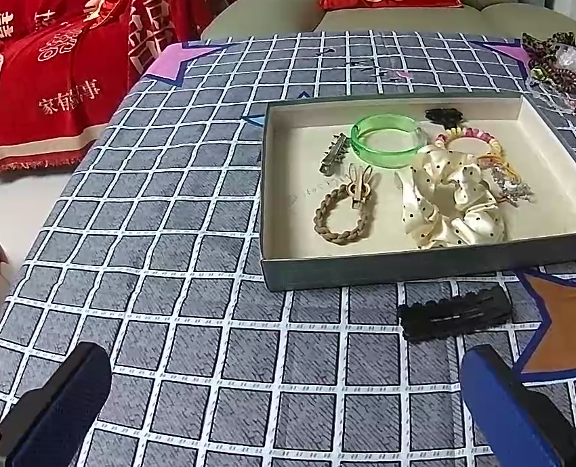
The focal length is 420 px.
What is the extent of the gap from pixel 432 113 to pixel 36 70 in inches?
48.44

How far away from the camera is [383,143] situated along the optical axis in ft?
1.32

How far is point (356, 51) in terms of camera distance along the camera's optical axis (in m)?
0.57

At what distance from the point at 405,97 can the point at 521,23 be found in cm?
80.6

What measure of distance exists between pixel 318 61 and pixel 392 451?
0.50m

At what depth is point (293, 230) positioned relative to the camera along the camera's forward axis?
1.090 feet

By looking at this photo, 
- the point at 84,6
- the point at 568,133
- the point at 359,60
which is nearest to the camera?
the point at 568,133

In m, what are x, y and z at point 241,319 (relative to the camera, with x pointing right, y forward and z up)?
(-0.032, 0.282, -0.059)

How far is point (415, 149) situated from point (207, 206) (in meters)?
0.20

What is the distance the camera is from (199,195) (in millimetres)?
377

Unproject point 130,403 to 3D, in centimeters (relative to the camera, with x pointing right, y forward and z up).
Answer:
(-10.3, 24.4, -11.2)

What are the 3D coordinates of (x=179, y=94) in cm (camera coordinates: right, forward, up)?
(-14.5, 52.3, 18.6)

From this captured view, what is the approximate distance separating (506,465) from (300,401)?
0.18m

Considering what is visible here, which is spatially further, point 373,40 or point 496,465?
point 373,40

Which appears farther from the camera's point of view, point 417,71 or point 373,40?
point 373,40

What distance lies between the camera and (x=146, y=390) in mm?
251

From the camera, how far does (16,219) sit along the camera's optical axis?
1.24 meters

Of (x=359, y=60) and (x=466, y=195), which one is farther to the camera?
(x=359, y=60)

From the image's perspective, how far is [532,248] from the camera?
0.877 ft

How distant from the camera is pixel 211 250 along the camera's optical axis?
32.9 centimetres

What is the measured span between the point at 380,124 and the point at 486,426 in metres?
0.37

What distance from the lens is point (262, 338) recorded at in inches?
10.70

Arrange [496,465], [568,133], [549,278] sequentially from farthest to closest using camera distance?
[568,133] → [549,278] → [496,465]
